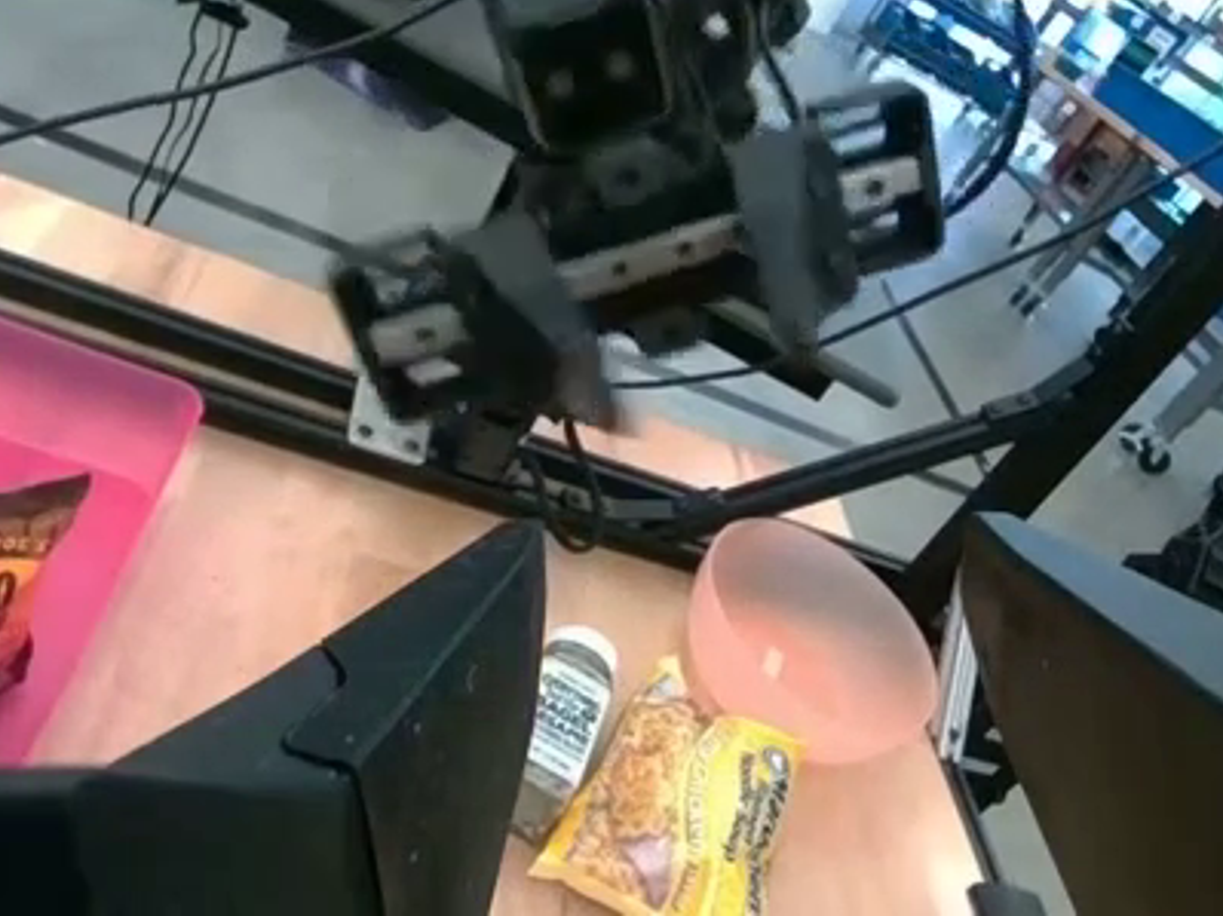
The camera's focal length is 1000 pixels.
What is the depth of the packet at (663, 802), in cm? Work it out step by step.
Physical size ~ 9.3 cm
Endpoints: (602, 766), (766, 863)
Size in pixels = sqrt((766 - 602)**2 + (863 - 766)**2) = 191 px
Distance from the camera = focal length * physical size / size in pixels = 1000 * 9.3 / 191 = 48.7 cm
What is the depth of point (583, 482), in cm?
69.3
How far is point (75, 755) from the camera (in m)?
0.41
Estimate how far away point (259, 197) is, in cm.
242.6
